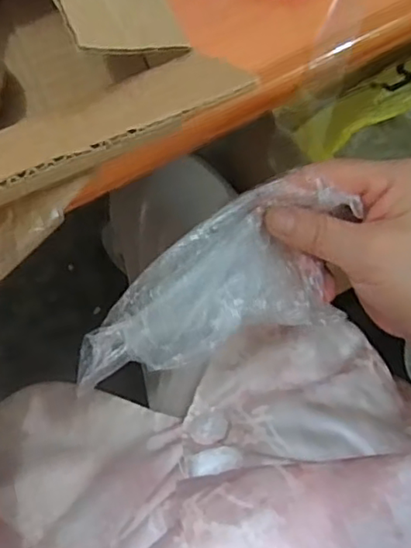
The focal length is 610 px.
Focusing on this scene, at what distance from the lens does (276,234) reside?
316mm

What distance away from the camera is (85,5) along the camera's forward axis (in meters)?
0.22

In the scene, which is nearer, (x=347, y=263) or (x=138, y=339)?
(x=138, y=339)

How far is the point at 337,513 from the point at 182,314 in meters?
0.10

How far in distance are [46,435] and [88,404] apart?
0.04 metres

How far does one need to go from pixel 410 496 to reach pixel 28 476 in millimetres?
298

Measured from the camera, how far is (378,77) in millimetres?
555

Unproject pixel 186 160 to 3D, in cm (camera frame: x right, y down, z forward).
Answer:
(-1.9, -9.8, 51.6)

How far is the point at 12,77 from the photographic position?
0.30 meters

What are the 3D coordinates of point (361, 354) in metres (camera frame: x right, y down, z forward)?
(0.109, 0.057, 0.461)

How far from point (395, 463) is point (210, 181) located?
33.1 cm

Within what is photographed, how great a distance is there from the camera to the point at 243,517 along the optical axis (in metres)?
0.23

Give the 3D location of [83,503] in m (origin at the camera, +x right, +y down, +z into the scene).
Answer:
(-0.082, 0.151, 0.399)

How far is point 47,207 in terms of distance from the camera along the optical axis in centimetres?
29.8

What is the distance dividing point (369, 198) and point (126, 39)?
0.477 feet

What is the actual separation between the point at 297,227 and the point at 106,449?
0.773 ft

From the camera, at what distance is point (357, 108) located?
0.53 m

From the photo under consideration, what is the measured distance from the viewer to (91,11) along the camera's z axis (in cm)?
21.9

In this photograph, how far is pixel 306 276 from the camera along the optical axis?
12.37 inches
